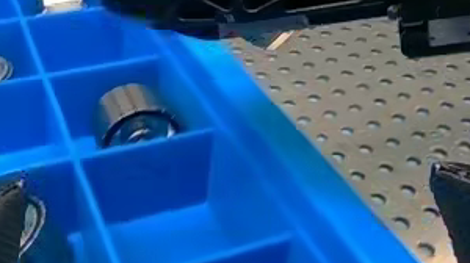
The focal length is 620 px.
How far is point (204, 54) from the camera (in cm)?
23.5
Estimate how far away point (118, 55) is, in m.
0.31
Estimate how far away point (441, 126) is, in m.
0.31
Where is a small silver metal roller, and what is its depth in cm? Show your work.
Position in the image: (130, 116)
Opposite edges: (96, 119), (166, 107)
Size in pixels = √((166 - 96)² + (119 - 107)²) = 71 px
Physical size ≈ 2.7 cm
Depth = focal length × physical size / size in pixels = 620 × 2.7 / 71 = 23.6 cm
